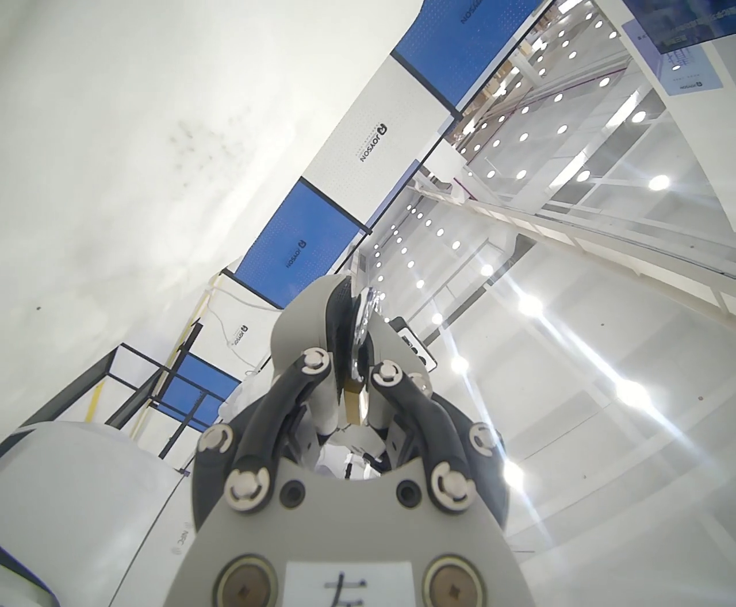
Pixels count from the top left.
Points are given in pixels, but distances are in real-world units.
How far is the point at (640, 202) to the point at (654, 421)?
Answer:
~2.743 m
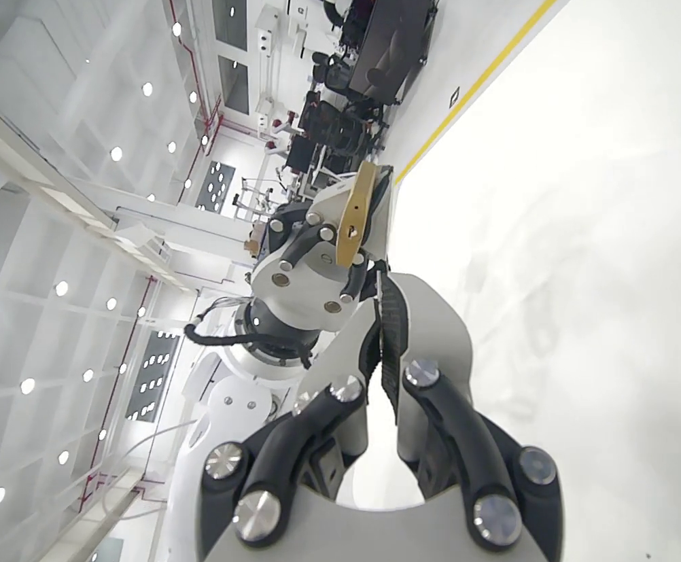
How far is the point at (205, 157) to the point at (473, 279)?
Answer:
~6.916 m
